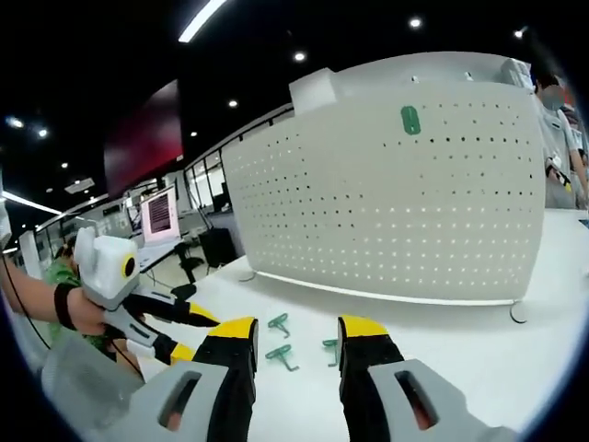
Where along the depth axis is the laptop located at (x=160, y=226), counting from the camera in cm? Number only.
73.3

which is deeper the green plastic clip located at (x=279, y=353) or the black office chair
black office chair

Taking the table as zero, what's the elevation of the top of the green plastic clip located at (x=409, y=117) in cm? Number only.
33.4

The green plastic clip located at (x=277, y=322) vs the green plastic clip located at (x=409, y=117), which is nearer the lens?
green plastic clip located at (x=409, y=117)

